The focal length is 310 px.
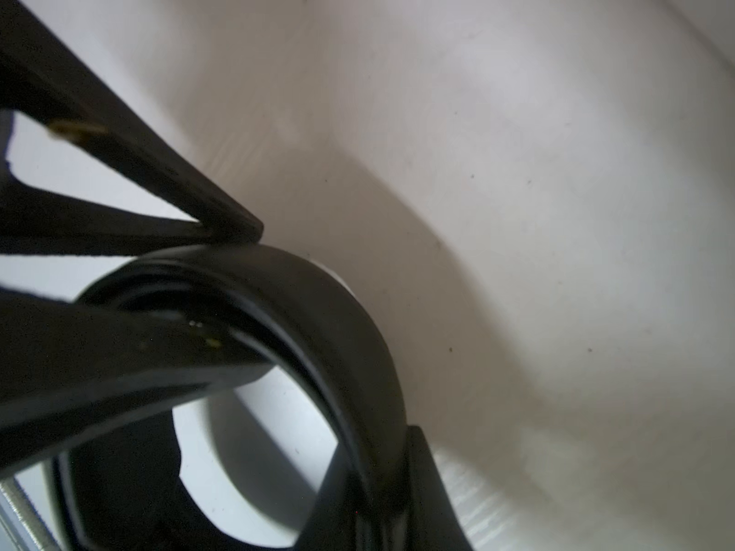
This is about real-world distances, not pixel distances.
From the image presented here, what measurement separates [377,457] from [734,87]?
0.126 m

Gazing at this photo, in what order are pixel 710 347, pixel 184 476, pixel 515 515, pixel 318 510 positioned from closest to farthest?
pixel 318 510
pixel 710 347
pixel 515 515
pixel 184 476

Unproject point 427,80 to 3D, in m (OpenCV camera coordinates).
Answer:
(0.019, -0.057, 0.096)

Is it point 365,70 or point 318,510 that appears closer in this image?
point 318,510

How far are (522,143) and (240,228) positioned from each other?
0.091 m

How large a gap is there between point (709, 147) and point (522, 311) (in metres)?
0.062

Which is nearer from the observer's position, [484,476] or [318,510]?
[318,510]

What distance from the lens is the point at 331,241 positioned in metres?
0.112

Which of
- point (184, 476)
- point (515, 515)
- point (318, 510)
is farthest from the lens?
point (184, 476)

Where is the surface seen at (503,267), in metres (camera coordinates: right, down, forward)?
(0.043, -0.003, 0.096)

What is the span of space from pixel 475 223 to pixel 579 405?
0.203ft

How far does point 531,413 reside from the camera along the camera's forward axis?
0.100 metres

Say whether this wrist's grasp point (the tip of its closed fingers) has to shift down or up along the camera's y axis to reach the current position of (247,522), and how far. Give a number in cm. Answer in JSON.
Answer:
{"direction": "down", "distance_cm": 5.1}

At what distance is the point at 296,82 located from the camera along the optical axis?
0.109 m

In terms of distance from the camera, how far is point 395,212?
0.104 metres

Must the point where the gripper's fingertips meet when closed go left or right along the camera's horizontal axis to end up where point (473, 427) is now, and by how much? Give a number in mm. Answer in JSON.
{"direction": "right", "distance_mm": 33}

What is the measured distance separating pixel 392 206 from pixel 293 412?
0.086 metres

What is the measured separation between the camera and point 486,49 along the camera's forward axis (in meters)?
0.090

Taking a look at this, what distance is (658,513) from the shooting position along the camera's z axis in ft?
0.302

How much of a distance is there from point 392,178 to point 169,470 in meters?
0.148

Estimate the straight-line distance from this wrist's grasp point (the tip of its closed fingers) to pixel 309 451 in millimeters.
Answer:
44

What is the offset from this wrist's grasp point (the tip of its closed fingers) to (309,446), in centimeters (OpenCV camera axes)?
(-2.6, 1.5, 3.0)

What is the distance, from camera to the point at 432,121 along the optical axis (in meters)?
0.097

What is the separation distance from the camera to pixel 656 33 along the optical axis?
80 mm

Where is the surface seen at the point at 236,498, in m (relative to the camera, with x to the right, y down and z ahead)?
(-0.057, 0.092, 0.138)

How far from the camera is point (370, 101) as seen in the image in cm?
10.2

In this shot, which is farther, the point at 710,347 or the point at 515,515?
the point at 515,515
